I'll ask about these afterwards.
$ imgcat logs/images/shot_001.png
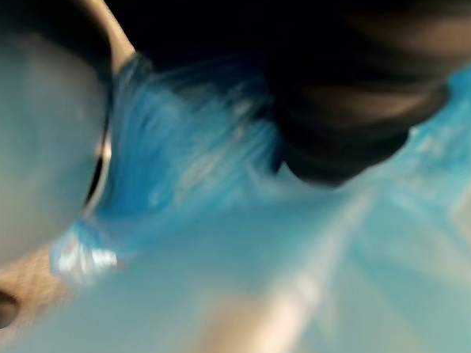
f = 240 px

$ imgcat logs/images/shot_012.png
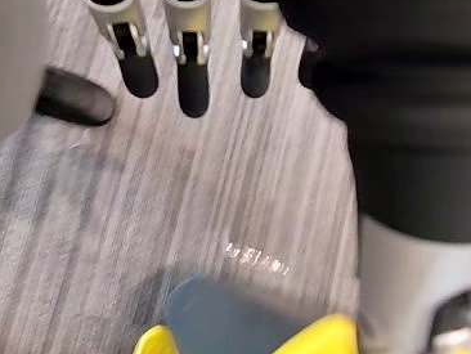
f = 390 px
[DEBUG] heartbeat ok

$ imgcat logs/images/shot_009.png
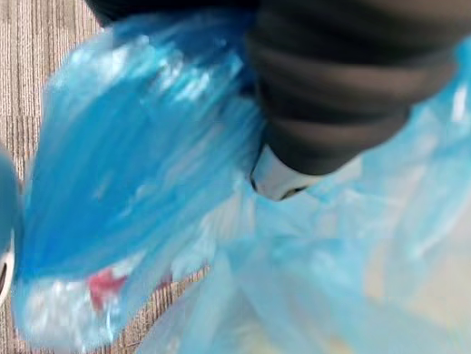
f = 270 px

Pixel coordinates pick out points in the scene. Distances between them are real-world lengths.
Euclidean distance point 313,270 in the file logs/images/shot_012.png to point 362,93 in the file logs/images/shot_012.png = 24.3 inches.
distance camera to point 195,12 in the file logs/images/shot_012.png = 6.3 inches.
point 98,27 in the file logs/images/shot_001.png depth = 7.1 inches.
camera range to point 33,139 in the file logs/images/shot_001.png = 6.9 inches.
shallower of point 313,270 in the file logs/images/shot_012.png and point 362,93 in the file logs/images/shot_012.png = Point 362,93 in the file logs/images/shot_012.png.
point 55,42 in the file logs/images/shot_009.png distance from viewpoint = 20.9 inches.
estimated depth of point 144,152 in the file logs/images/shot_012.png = 22.3 inches.
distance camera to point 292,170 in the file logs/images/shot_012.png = 25.6 inches.
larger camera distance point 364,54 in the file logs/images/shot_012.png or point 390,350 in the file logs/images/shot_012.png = Point 390,350 in the file logs/images/shot_012.png.
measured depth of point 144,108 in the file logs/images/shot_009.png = 2.6 inches.
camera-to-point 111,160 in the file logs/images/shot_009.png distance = 2.8 inches.
